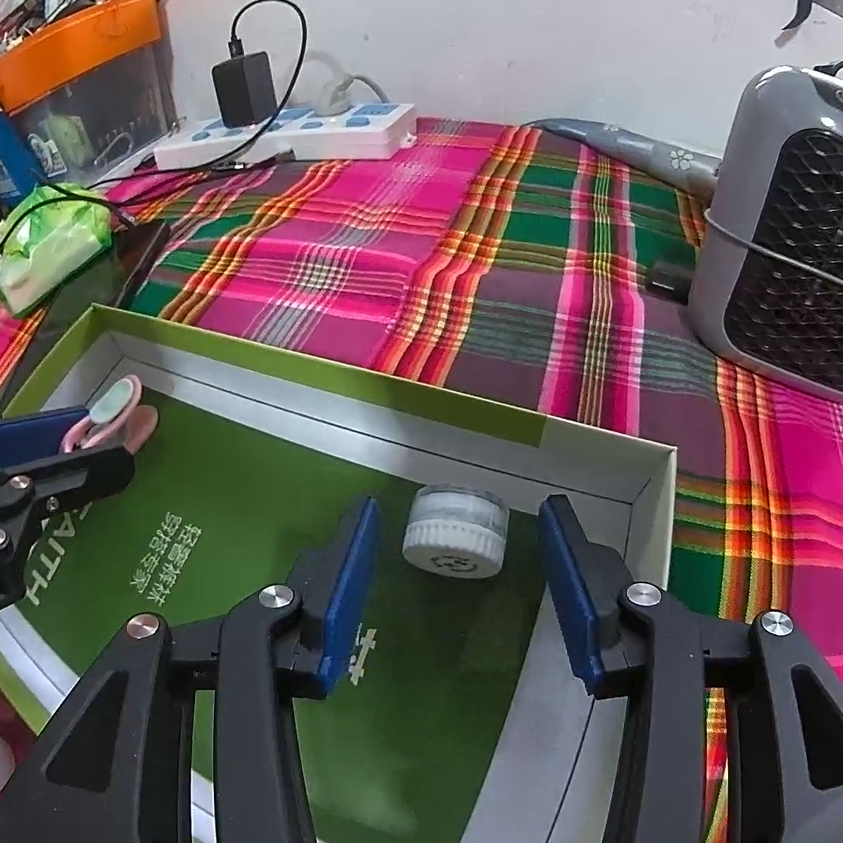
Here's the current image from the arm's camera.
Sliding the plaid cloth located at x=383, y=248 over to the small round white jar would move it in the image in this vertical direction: down.
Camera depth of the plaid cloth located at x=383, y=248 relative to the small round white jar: farther.
